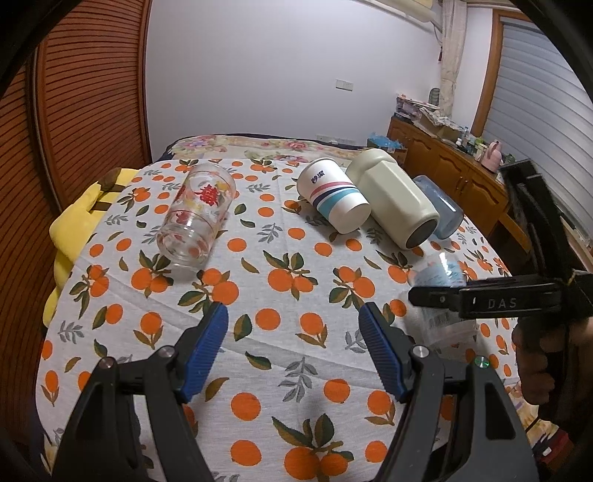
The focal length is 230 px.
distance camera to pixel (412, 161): 1.77 m.
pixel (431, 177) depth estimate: 1.56 m.
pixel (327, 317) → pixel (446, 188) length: 1.73 m.
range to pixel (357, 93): 1.79 m.
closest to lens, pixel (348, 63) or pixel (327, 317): Pixel (327, 317).
